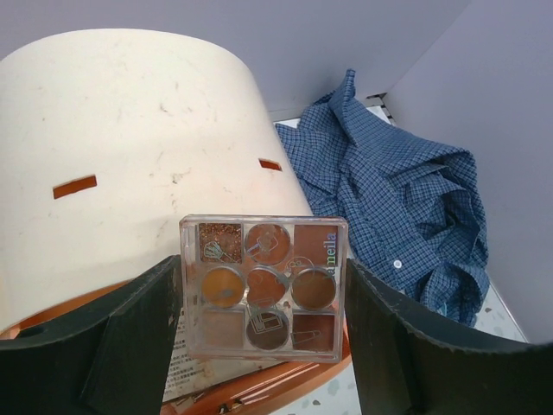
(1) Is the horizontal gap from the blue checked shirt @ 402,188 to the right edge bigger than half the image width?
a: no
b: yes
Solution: a: no
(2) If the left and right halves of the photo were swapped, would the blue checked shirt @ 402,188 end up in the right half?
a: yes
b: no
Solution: b: no
